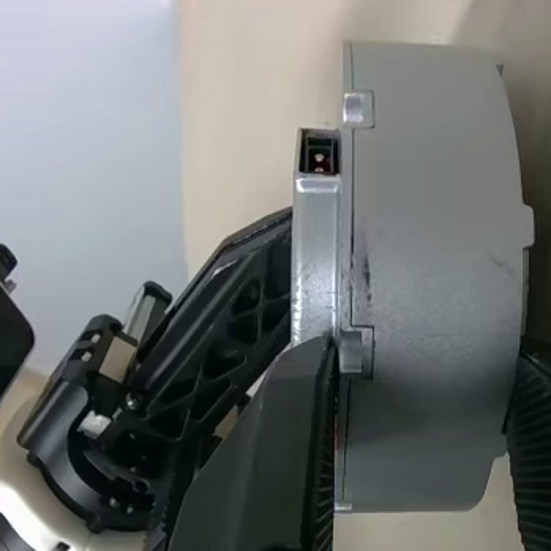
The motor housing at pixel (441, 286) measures 33 mm across.
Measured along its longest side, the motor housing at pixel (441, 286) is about 77 mm.
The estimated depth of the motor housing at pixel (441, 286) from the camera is 86 mm.
